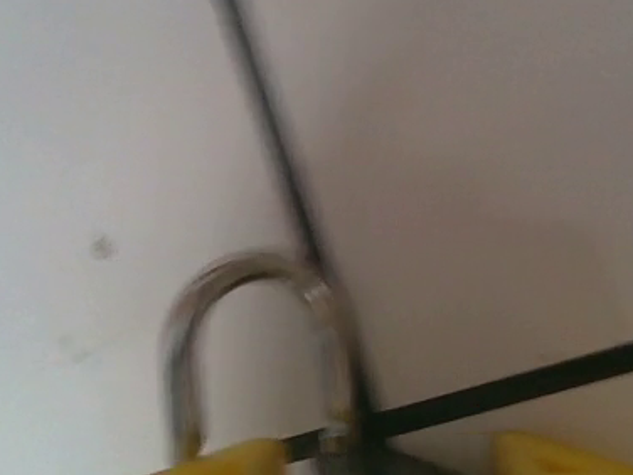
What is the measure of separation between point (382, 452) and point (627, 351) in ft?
0.124

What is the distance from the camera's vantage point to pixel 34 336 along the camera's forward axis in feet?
0.408

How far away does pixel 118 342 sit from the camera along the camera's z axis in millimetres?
118

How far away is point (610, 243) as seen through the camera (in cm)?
8.8

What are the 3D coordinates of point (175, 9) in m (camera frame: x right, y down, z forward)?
(-0.023, -0.038, 0.111)

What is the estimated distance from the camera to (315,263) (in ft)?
0.341

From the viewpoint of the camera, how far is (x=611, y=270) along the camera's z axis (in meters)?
0.088

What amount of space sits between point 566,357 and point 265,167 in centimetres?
5.4

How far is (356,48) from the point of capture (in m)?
0.100

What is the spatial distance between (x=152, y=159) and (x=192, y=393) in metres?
0.040

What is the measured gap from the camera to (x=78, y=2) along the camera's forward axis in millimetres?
118

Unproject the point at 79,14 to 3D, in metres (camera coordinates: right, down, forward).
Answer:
(-0.041, -0.039, 0.118)

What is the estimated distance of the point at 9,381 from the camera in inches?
5.00

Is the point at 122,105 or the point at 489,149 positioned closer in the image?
the point at 489,149

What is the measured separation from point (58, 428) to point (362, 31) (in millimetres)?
87

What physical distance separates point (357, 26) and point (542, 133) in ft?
0.106

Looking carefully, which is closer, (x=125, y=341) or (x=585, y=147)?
(x=585, y=147)

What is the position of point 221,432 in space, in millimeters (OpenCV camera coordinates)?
(-15, 32, 111)

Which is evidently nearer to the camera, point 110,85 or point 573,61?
point 573,61

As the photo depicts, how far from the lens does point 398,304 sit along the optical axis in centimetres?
9.9

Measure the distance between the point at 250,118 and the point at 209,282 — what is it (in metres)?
0.027
